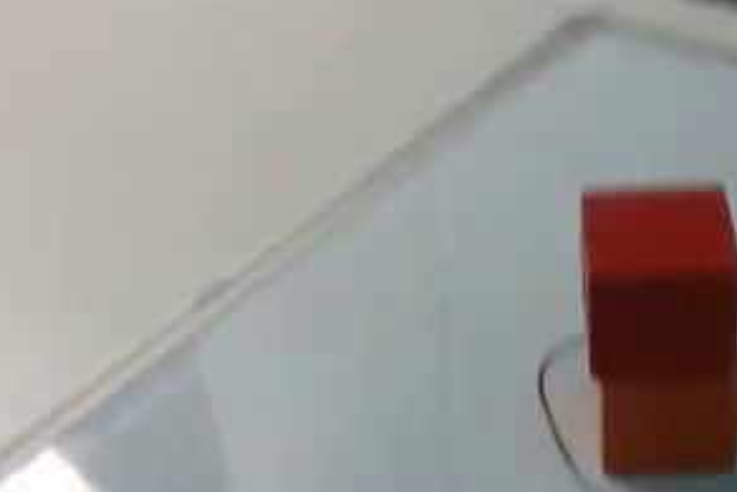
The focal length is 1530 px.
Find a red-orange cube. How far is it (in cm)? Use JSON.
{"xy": [660, 246], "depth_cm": 50.3}
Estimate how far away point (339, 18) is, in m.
0.853
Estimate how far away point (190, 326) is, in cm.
64.8
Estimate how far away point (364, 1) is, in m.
0.867
